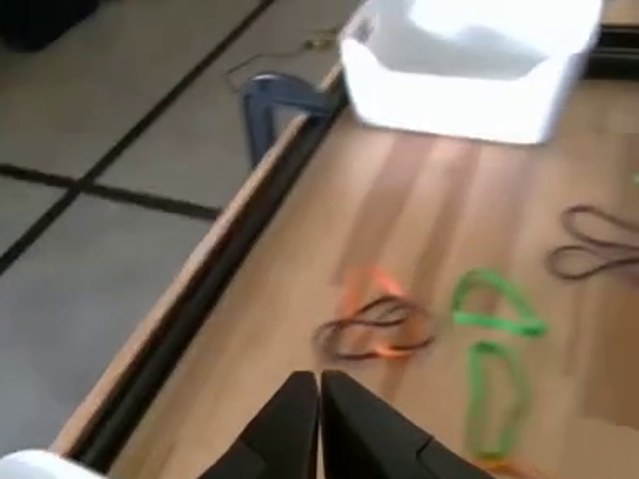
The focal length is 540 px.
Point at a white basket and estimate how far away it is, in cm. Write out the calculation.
Location: (496, 88)
Edge pixels: (345, 72), (579, 72)
Apparent size = 579 − 345 = 234 px
True size ≈ 18.6 cm
Distance = focal length × true size / apparent size = 540 × 18.6 / 234 = 42.9 cm
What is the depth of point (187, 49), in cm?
272.8
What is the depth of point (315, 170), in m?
0.475
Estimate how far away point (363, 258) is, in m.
0.397
